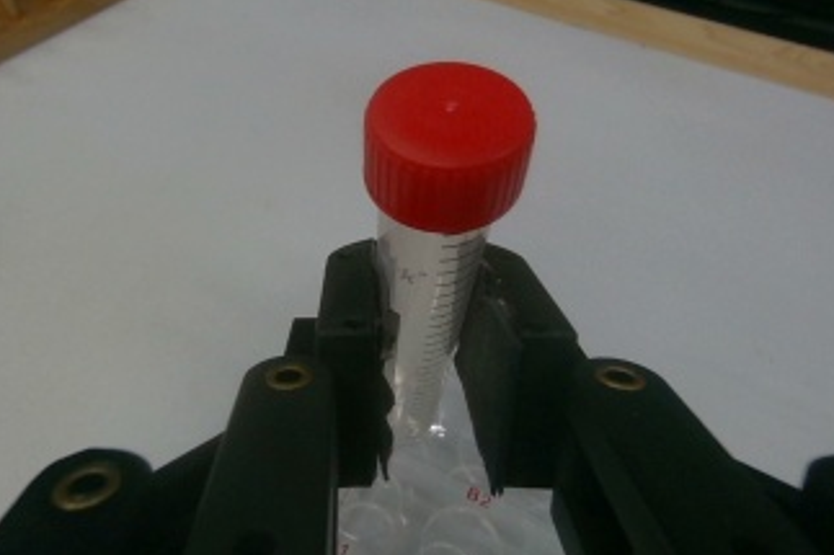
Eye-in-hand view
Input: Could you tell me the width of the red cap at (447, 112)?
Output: 1.6 centimeters.
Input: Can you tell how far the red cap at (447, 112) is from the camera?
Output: 5.4 centimeters.
